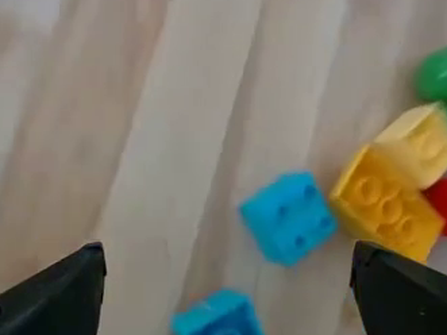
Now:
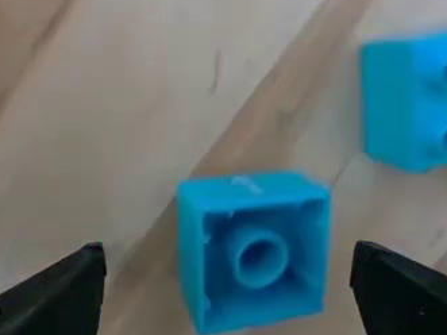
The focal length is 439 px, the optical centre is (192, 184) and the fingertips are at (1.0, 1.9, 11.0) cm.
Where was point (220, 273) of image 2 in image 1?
out of view
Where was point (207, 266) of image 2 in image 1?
out of view
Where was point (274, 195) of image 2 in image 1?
[220, 308]
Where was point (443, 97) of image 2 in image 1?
[285, 224]
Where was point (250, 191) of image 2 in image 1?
[208, 310]
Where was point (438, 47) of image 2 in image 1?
[271, 198]
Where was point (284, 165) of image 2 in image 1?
[224, 286]
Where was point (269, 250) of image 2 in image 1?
out of view
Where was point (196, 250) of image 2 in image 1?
out of view
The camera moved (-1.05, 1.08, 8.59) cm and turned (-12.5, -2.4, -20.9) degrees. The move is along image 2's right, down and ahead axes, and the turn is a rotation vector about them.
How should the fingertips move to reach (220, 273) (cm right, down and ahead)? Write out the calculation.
Match in image 1: out of view, so can't triangulate
Depth ≈ 9.6 cm
Right of the camera = (x − centre x) × depth ÷ focal length = (220 − 192) × 9.6 ÷ 439 = 0.6 cm
Down from the camera = (y − centre y) × depth ÷ focal length = (273 − 184) × 9.6 ÷ 439 = 1.9 cm
From the fingertips = (right, down, depth) − fingertips = (0.6, 1.9, 9.6) − (1.0, 1.9, 11.0) = (-0.4, 0.0, -1.4) cm
Between the fingers? yes
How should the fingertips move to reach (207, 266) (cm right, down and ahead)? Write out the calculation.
Match in image 1: out of view, so can't triangulate
Depth ≈ 9.5 cm
Right of the camera = (x − centre x) × depth ÷ focal length = (207 − 192) × 9.5 ÷ 439 = 0.3 cm
Down from the camera = (y − centre y) × depth ÷ focal length = (266 − 184) × 9.5 ÷ 439 = 1.8 cm
From the fingertips = (right, down, depth) − fingertips = (0.3, 1.8, 9.5) − (1.0, 1.9, 11.0) = (-0.7, -0.1, -1.5) cm
Between the fingers? yes
